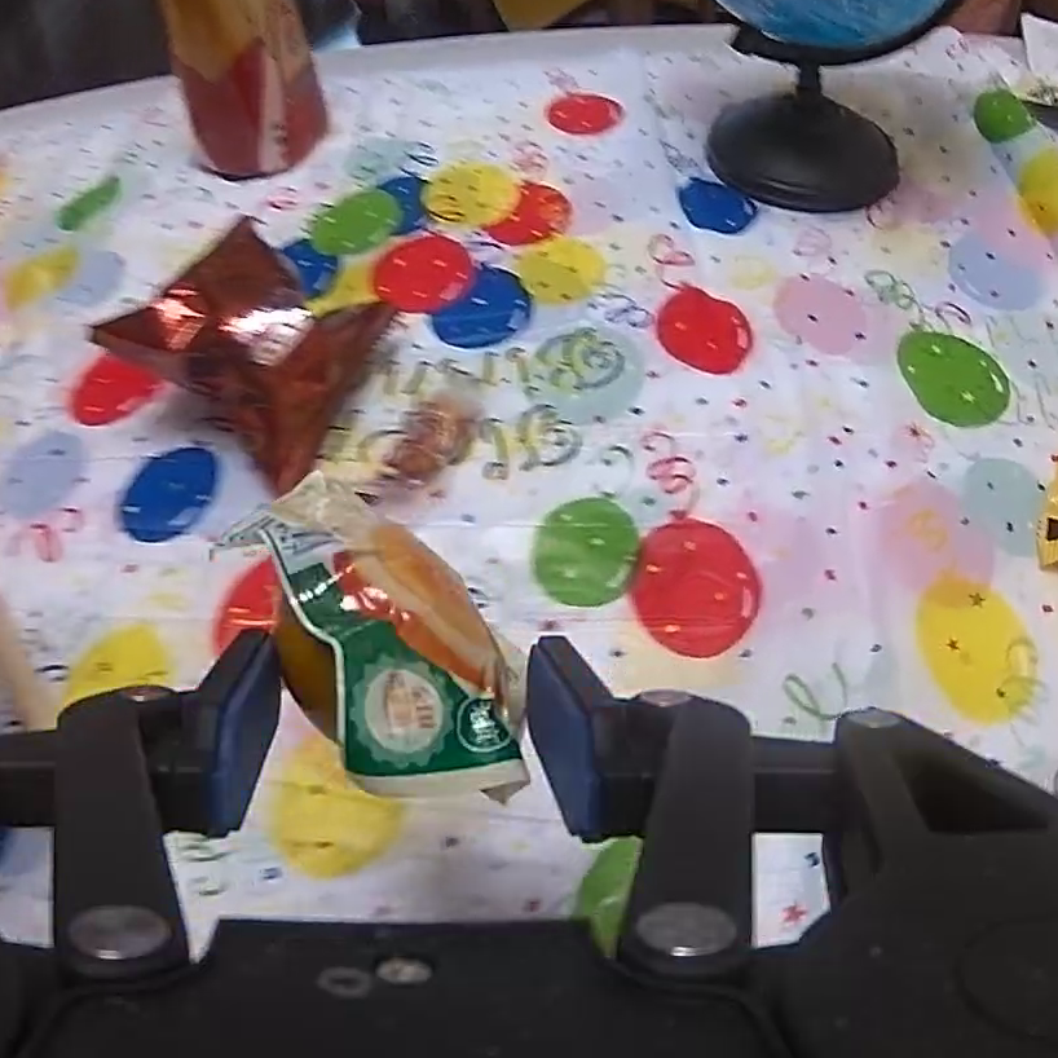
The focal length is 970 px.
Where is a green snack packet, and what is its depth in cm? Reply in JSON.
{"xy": [395, 660], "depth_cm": 12.8}
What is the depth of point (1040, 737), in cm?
21.9
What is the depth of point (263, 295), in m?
0.323
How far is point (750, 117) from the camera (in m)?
0.437
